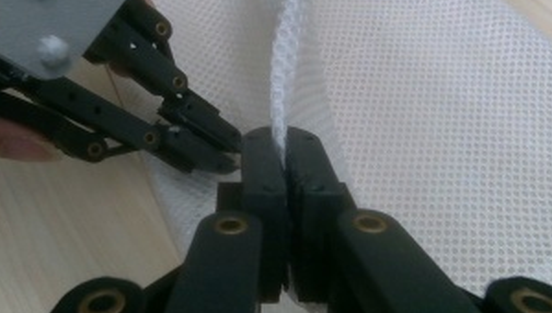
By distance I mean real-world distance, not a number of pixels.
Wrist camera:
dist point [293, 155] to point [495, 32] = 18.0 cm.
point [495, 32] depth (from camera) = 21.7 cm.
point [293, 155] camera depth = 9.2 cm.
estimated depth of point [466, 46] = 21.5 cm.
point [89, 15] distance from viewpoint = 8.0 cm.
